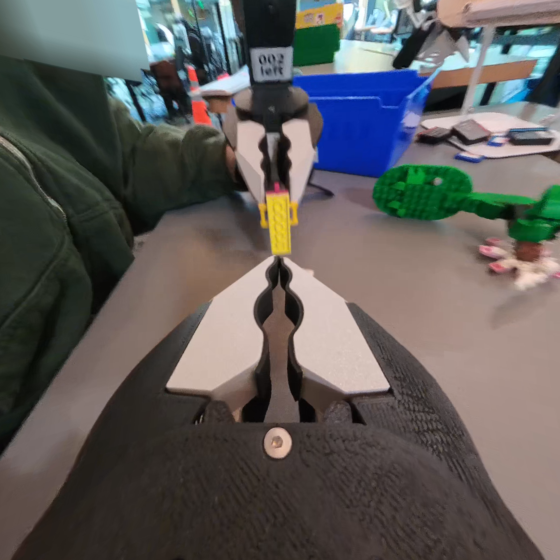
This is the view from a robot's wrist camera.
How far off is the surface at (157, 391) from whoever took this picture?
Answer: 6.4 centimetres
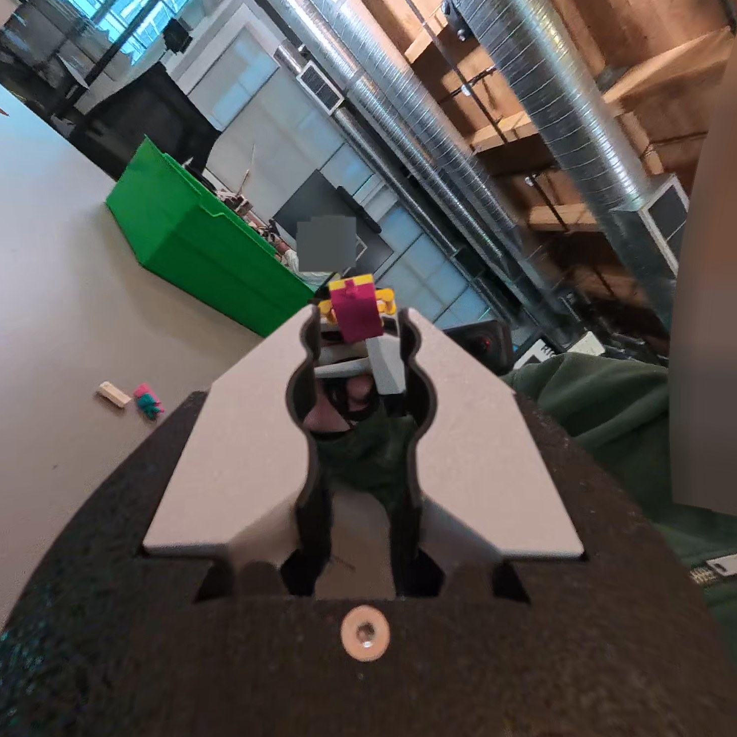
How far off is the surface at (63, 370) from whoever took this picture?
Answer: 20.8 centimetres
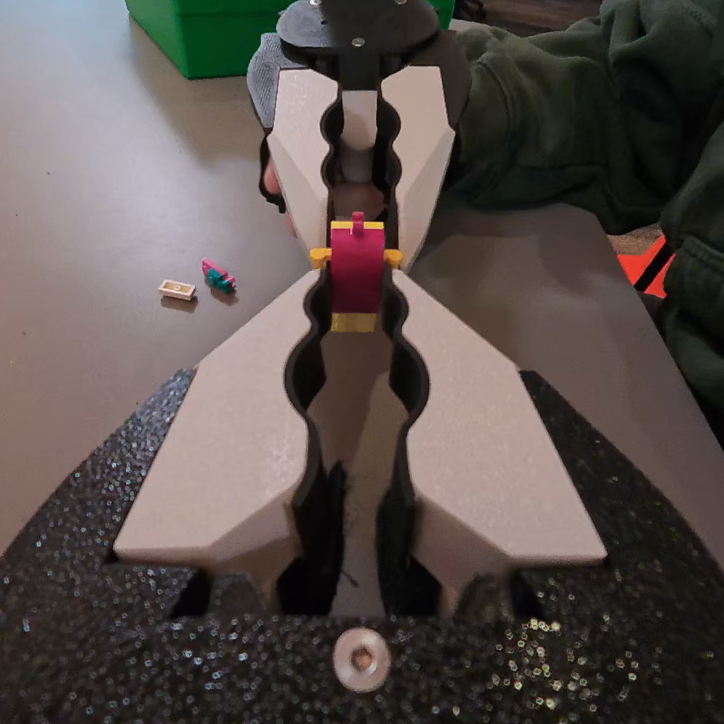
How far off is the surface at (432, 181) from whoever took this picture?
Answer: 16.6 centimetres
